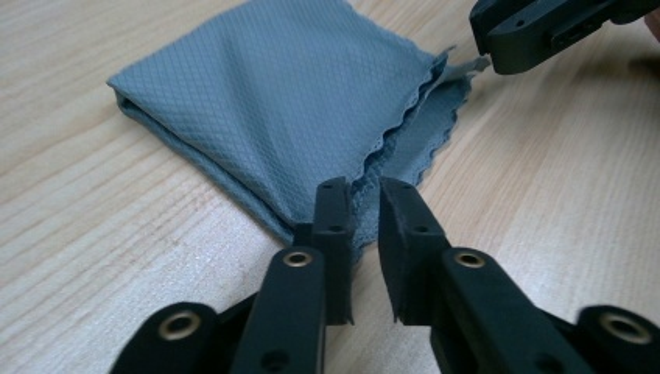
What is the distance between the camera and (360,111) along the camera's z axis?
0.14 metres

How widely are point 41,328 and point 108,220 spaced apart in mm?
36

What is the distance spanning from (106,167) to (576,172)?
19.8 cm

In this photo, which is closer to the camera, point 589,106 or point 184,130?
point 184,130

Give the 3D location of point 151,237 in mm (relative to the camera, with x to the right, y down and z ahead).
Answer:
(-62, 17, 116)

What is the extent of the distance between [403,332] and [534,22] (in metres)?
0.12

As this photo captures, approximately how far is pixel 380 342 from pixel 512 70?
119 millimetres

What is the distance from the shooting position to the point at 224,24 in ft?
0.50

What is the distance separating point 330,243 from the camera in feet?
0.24

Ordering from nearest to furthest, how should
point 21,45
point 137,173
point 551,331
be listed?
point 551,331 < point 137,173 < point 21,45

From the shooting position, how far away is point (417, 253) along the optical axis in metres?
0.07

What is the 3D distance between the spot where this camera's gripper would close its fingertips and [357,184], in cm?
1.2

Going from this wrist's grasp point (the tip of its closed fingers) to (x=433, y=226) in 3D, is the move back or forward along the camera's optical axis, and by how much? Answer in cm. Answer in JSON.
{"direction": "back", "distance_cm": 3.9}

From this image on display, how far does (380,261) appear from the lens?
0.330 ft

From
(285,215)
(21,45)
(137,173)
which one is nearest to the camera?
(285,215)

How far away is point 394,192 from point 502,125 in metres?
0.10

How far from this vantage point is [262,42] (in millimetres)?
154

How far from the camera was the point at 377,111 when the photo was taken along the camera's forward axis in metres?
0.15

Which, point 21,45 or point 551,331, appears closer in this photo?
point 551,331

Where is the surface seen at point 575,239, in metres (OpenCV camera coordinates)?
(0.096, 0.020, 0.132)

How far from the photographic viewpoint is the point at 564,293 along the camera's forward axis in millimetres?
120

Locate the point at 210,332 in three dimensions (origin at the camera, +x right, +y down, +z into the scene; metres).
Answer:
(-0.020, 0.024, 0.056)

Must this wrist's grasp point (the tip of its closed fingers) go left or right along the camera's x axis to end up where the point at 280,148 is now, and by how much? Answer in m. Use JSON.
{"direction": "left", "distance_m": 0.026}

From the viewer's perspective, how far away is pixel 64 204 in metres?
0.12

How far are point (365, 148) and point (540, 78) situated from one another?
0.12 meters

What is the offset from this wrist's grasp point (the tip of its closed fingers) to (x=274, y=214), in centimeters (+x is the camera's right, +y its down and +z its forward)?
(-2.8, 0.1, -0.3)

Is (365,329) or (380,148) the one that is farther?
(380,148)
